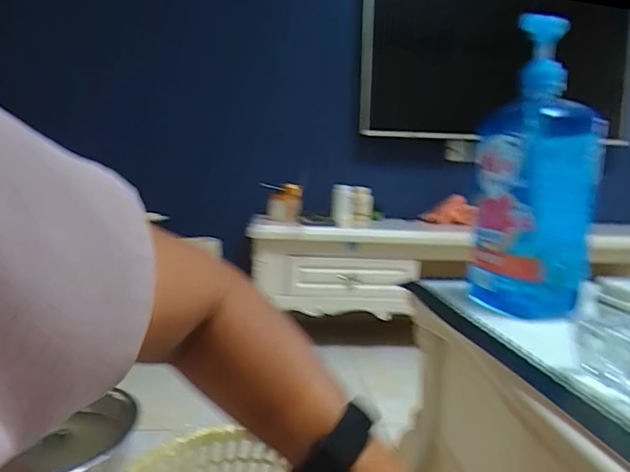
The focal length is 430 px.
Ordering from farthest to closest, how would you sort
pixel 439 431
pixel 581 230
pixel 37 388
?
pixel 439 431
pixel 581 230
pixel 37 388

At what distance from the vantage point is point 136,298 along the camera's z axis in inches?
7.78

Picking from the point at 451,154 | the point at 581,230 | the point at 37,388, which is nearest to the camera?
the point at 37,388

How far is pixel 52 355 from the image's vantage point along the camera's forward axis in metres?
0.17

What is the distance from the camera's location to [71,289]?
173 millimetres

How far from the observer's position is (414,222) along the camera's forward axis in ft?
5.31

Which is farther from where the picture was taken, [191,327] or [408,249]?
[408,249]

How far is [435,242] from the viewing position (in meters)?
1.38

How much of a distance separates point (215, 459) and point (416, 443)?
27.9cm

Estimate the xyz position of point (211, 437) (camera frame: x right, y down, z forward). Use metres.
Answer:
(-0.146, 0.283, 0.609)

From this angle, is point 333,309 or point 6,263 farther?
point 333,309

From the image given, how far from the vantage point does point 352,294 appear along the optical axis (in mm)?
1414

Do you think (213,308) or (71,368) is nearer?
(71,368)

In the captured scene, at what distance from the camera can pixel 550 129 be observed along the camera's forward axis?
43.4 cm

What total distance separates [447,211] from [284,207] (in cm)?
60.6

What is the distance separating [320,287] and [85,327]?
123.5cm

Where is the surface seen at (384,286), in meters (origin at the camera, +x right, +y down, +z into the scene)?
(0.225, 0.163, 1.413)

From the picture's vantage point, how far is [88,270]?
0.18 meters

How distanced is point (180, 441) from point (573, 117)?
59.5 centimetres

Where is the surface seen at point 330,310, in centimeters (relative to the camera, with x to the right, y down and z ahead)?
(5.1, 24.8, 144.0)

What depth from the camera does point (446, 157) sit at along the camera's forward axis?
1786 mm

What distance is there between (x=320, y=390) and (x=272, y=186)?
1.25 meters

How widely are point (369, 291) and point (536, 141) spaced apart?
3.317 feet
